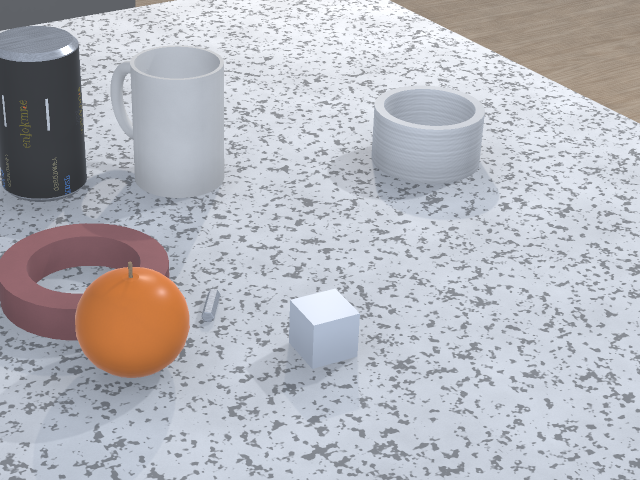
**At what distance from the camera does the point at x=140, y=245 appear, in meters?**
Looks like 0.887m.

**What distance is the point at x=198, y=51 from the camera at, in meters?**
Depth: 1.012m.

**What is the distance between the point at x=630, y=196 and the can located at x=41, y=114, measured point to point, in meters?**
roughly 0.469m

**How far is the point at x=630, y=196 from where the picture was taken, in meters?**
Around 1.032m.

**Which has the larger depth value, the point at x=172, y=39 or the can located at x=41, y=114?**
Looks like the point at x=172, y=39.

